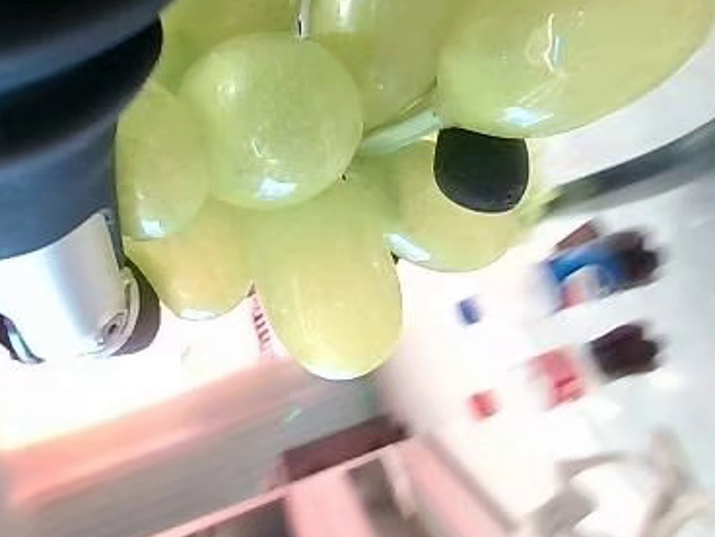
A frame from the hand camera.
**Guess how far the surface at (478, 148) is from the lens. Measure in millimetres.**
Roughly 106 millimeters

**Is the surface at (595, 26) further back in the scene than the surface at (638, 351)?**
No

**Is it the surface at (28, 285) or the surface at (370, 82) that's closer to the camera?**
The surface at (28, 285)

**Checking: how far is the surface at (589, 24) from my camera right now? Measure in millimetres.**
Roughly 79 millimeters

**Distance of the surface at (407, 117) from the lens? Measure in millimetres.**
Roughly 107 millimeters

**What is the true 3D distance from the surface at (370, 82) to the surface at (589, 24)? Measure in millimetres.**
Roughly 35 millimeters

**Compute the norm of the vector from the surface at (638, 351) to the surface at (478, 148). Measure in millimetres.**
Roughly 643 millimeters

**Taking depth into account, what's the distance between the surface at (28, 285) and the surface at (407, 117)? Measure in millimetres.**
Roughly 65 millimeters

